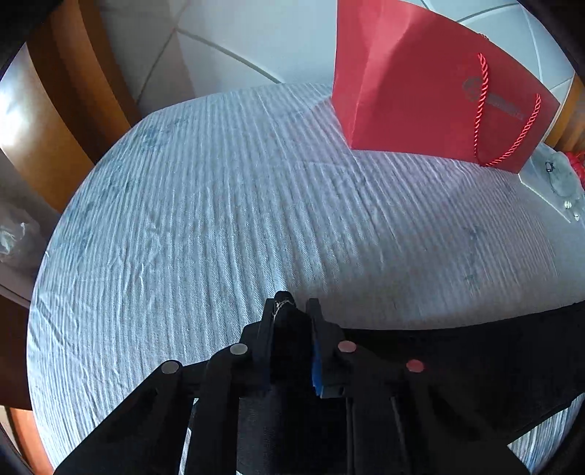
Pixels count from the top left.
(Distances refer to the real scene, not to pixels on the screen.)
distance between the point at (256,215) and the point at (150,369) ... 13.6cm
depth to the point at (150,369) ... 11.5cm
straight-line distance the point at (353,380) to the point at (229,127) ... 24.9cm
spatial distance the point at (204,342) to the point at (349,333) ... 8.7cm
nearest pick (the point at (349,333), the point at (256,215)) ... the point at (349,333)
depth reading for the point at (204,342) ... 12.4cm
